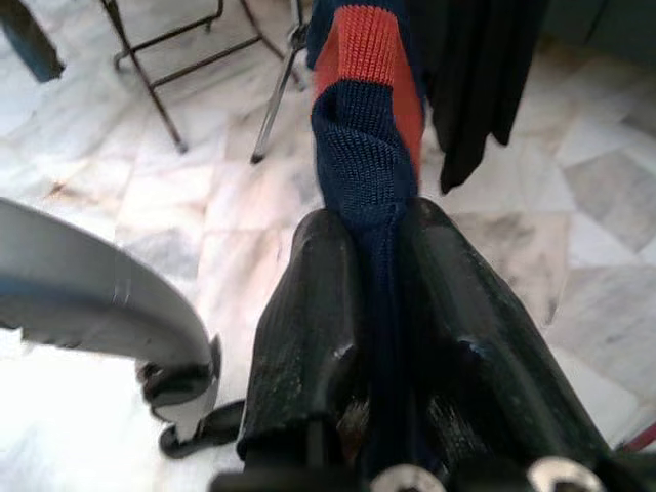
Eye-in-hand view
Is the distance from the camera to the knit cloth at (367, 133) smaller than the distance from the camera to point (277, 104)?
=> Yes.
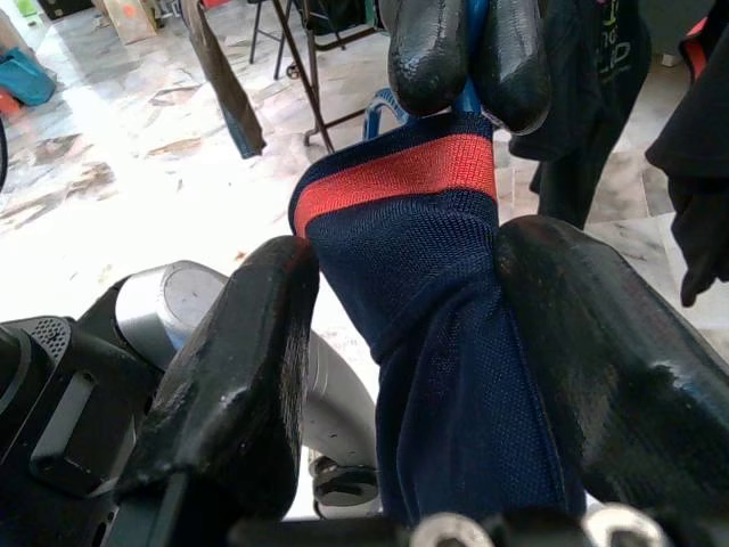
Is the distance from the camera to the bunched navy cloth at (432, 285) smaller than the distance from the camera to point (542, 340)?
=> No.
